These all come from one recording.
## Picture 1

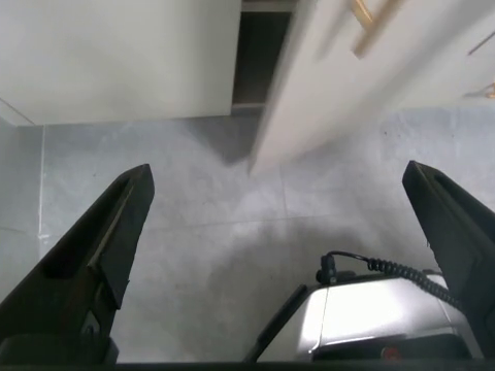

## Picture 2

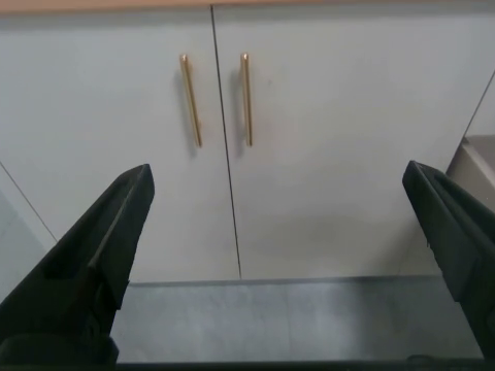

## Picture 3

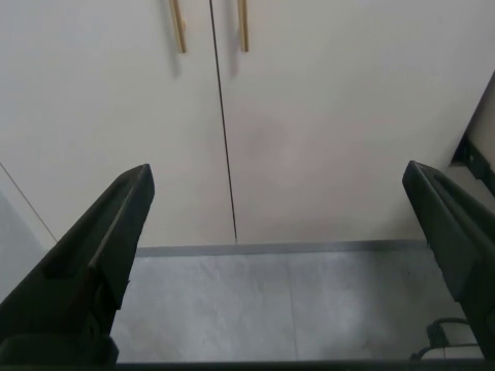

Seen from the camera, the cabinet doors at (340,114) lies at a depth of 50.3cm.
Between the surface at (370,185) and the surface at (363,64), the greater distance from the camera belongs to the surface at (370,185).
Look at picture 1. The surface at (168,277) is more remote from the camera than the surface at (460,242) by 62.8cm.
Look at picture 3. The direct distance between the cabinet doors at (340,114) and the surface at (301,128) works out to 6.2cm.
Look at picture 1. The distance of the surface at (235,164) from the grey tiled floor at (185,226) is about 18.4cm.
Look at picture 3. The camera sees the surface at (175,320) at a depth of 71.3cm.
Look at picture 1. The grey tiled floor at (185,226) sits 75.1cm from the camera.
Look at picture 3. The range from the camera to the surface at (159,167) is 56.7cm.
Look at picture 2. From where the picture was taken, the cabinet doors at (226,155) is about 54.9cm away.
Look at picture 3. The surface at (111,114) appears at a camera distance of 49.4cm.
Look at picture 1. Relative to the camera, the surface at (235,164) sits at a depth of 78.5cm.
